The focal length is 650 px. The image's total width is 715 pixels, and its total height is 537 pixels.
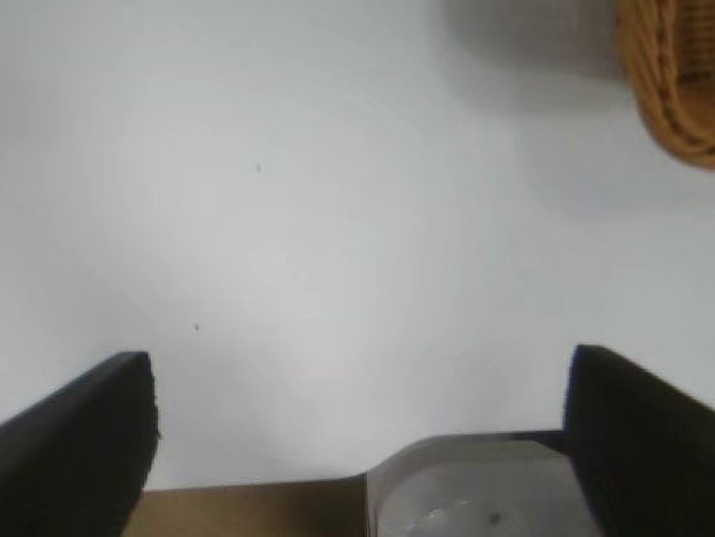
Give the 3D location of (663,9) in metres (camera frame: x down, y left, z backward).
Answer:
(-0.095, -0.113, -0.239)

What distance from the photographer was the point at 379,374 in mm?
352

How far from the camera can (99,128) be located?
12.59 inches

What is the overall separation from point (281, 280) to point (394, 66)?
0.122 m

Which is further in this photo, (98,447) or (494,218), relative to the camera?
(494,218)

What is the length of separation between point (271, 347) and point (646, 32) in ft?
0.741

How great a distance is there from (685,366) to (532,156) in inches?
5.85

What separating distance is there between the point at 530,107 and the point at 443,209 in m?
0.067

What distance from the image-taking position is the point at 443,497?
1.164 ft

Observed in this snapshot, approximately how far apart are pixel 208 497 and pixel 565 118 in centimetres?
27.8

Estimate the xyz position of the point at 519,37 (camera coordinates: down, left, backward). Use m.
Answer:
(-0.115, -0.080, -0.322)

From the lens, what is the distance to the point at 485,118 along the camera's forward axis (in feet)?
1.078

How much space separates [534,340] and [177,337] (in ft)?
0.621

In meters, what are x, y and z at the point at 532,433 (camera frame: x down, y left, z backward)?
(0.092, -0.098, -0.367)

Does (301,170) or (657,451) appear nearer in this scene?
(657,451)

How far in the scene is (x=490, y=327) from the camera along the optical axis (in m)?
0.350

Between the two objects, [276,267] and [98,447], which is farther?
[276,267]

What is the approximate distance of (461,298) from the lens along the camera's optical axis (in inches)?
13.63

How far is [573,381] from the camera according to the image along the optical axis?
0.395ft

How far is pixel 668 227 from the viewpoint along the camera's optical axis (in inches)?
13.60

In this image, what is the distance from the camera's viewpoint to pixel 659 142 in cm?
24.9
